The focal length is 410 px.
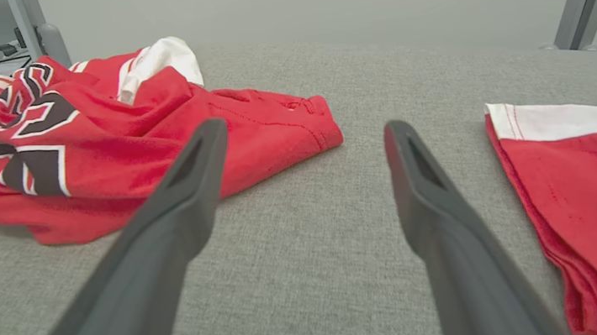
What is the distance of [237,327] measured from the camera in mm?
191

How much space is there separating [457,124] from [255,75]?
0.594ft

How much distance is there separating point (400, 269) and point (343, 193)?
5.6 cm

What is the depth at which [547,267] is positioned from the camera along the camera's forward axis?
0.634 feet

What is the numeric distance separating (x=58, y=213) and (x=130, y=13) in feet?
2.16

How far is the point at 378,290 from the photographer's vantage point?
19.6 centimetres

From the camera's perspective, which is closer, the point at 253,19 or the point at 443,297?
the point at 443,297

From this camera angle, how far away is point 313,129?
254mm

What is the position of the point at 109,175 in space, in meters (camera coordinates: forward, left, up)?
(0.220, 0.098, -0.004)

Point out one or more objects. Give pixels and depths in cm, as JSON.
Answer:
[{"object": "table", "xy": [308, 262], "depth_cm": 21.0}]

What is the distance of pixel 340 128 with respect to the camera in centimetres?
28.6

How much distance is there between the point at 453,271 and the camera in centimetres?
6.9

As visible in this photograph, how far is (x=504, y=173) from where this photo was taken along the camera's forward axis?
240 mm

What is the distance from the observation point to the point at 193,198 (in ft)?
0.27

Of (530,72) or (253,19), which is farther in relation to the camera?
(253,19)

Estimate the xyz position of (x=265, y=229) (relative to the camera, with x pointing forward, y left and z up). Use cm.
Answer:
(22.7, 1.7, -3.3)

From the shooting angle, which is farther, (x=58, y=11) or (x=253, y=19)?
(x=58, y=11)
